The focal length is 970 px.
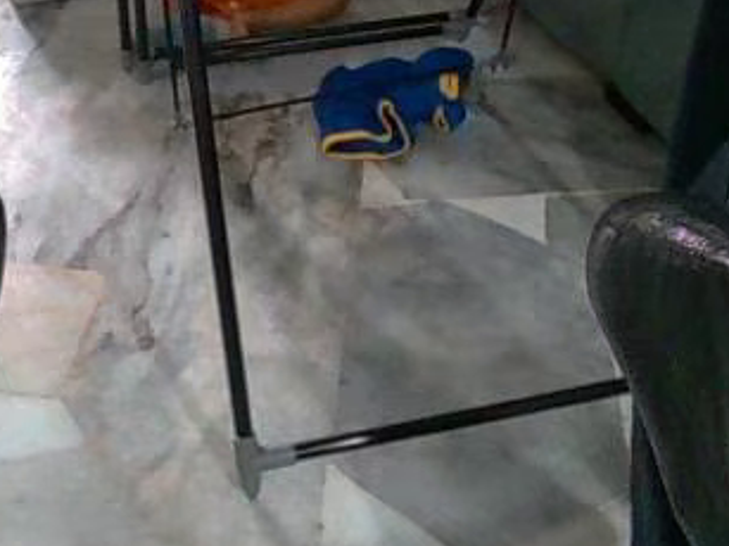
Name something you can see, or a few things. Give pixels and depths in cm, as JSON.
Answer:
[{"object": "blue cloth", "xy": [392, 103], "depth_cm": 139.3}]

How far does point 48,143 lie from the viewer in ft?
4.44

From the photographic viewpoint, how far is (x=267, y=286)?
1.18m

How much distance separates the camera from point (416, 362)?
3.621ft

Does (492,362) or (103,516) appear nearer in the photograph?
(103,516)

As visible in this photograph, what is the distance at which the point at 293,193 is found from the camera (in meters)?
1.30

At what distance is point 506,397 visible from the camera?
1078 mm

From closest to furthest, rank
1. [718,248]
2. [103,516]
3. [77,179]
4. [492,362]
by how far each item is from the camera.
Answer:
[718,248] < [103,516] < [492,362] < [77,179]

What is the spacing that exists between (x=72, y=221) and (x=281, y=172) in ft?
0.96

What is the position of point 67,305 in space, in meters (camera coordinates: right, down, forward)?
(-0.354, 0.039, 1.132)

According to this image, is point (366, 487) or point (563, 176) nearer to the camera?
point (366, 487)

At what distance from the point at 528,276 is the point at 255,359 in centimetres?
35.2

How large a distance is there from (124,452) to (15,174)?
503 mm

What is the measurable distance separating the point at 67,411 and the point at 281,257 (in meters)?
0.33

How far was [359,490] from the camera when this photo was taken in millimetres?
984

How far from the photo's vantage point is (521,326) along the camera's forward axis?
1.15 metres

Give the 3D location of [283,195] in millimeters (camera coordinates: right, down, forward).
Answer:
(-110, -104, 1297)

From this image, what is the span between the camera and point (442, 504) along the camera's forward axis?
97.9cm
